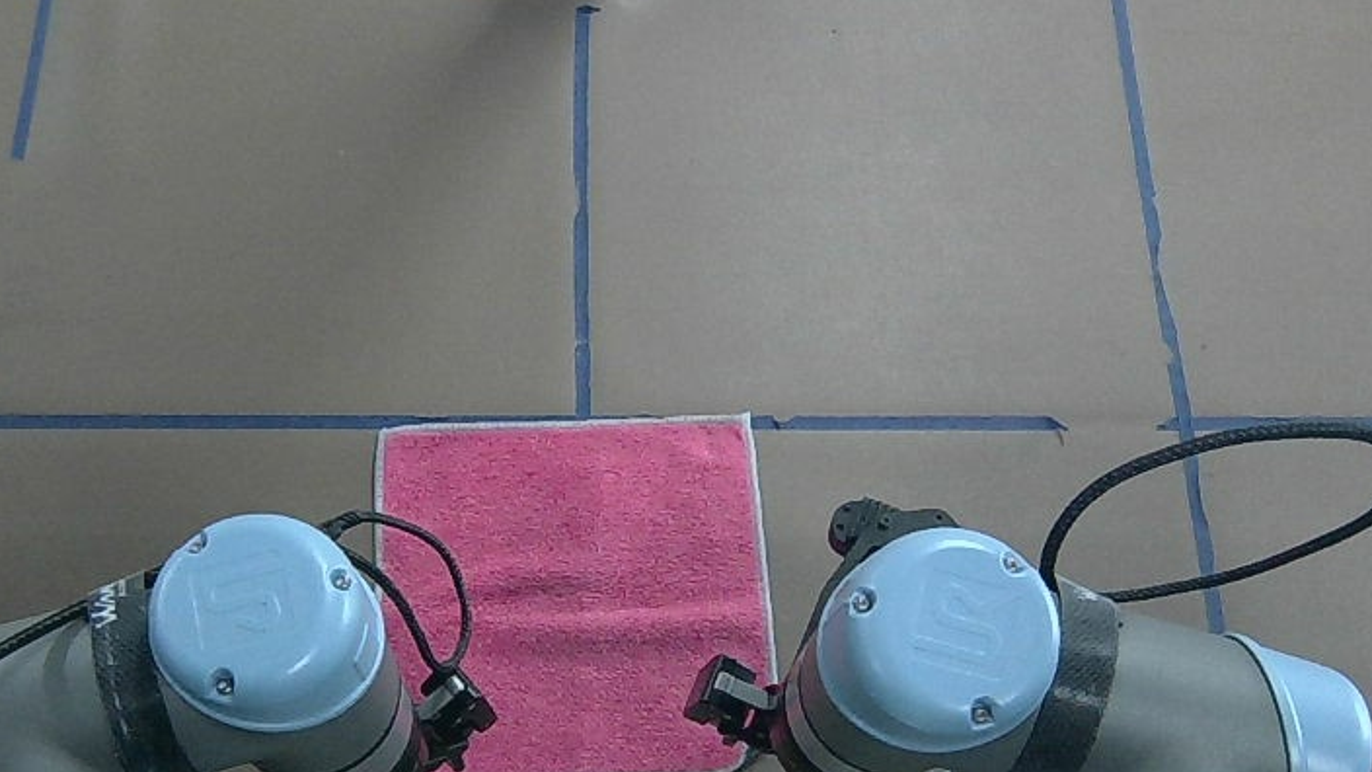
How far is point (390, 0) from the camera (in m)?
1.024
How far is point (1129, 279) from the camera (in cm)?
93.8
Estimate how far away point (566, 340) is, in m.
0.923
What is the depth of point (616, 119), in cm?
98.3
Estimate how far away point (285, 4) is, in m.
1.021
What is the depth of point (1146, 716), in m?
0.472
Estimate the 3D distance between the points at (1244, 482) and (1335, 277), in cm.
17.7
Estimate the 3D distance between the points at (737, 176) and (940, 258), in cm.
15.5
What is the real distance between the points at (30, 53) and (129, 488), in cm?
36.5
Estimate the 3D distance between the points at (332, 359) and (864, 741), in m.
0.533
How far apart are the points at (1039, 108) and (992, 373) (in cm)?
22.4
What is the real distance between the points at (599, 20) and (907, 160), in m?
0.254
